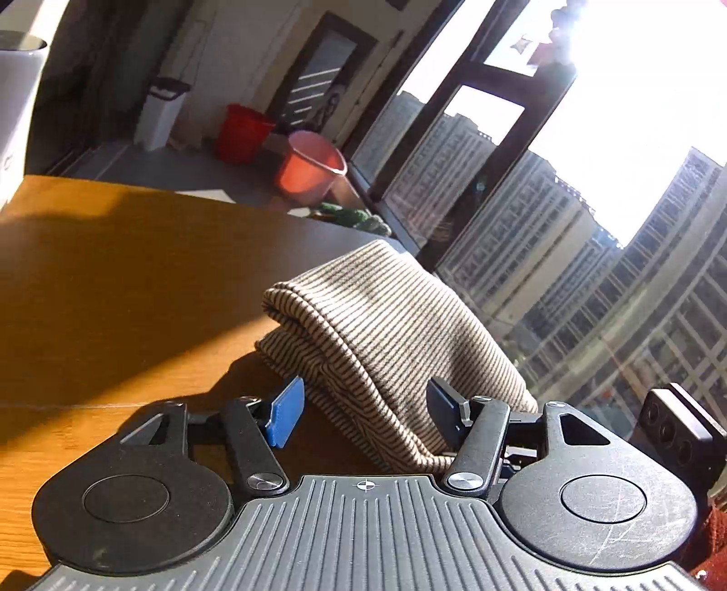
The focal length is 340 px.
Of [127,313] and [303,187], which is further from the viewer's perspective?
[303,187]

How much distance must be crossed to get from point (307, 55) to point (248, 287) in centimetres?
222.5

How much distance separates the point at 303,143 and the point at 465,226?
1213mm

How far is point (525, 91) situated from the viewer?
115.2 cm

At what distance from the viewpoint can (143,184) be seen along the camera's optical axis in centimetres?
118.7

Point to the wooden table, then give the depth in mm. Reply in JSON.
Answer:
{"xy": [114, 273], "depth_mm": 197}

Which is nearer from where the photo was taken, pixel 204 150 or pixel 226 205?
pixel 226 205

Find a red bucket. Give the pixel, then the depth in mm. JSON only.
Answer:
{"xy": [241, 132], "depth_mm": 1736}

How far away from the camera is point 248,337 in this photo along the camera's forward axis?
23.4 cm

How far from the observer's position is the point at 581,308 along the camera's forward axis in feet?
3.46

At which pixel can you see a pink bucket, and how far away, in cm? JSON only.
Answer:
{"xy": [311, 166], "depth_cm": 177.1}

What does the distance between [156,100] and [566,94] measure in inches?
74.26

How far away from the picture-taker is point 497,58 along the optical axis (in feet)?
4.34

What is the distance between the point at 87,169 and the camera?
94.8 cm

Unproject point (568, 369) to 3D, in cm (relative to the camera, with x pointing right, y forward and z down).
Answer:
(75.1, 107.9, 25.9)

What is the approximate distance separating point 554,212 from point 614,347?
0.55 meters

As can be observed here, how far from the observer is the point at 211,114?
5.784ft

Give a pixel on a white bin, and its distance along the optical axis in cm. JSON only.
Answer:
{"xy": [159, 114], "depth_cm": 127.5}

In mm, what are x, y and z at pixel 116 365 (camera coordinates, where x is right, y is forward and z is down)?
(-142, 154, 38)

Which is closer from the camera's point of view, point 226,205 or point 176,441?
point 176,441

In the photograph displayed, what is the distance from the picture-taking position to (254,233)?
343 millimetres
